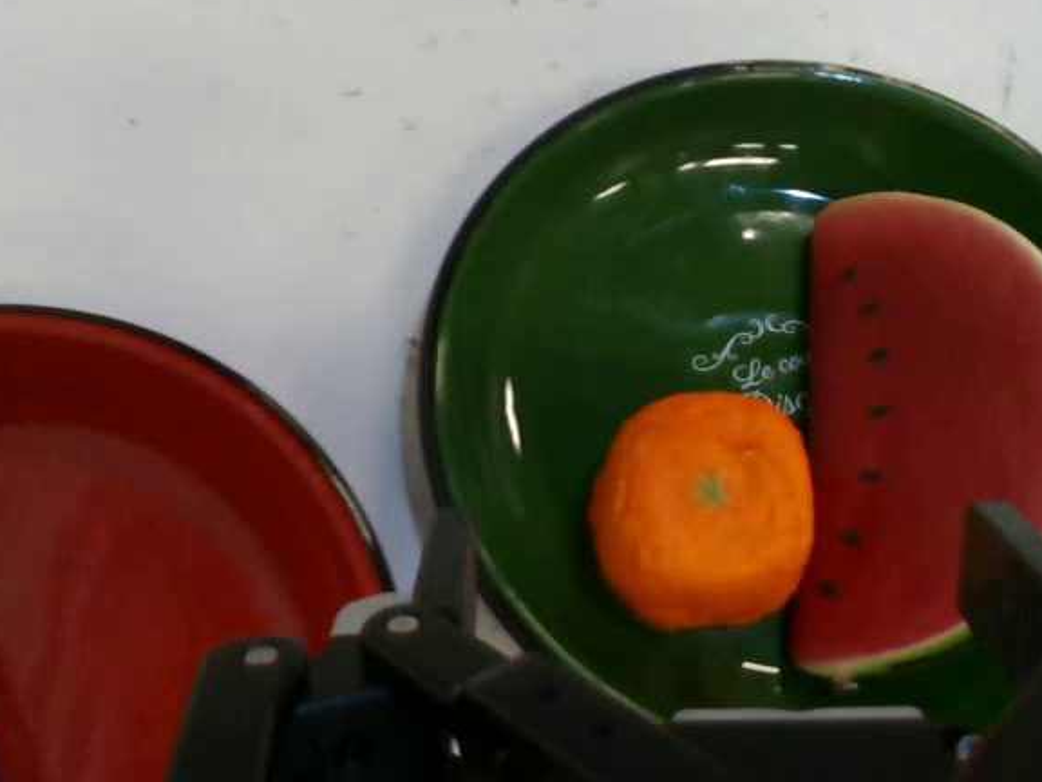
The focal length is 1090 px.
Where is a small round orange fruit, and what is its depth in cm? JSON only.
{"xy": [704, 509], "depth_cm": 28.3}
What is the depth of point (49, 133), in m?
0.382
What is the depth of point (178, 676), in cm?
30.5
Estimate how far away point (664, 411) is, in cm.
29.9
